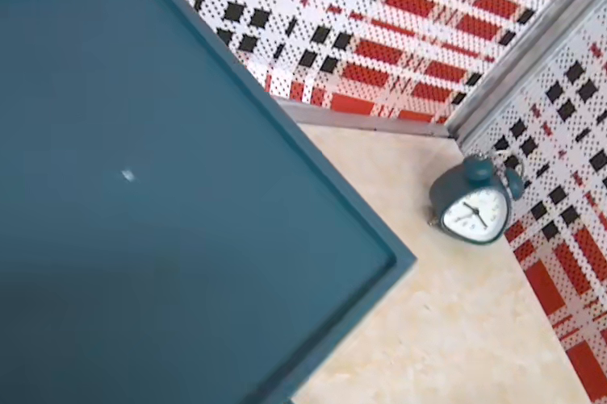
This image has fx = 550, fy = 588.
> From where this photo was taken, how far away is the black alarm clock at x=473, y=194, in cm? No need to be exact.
From the viewpoint of this photo, the black alarm clock at x=473, y=194 is 62 centimetres away.
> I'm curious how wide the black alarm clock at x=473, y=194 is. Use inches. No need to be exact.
The breadth of the black alarm clock at x=473, y=194 is about 4 inches.
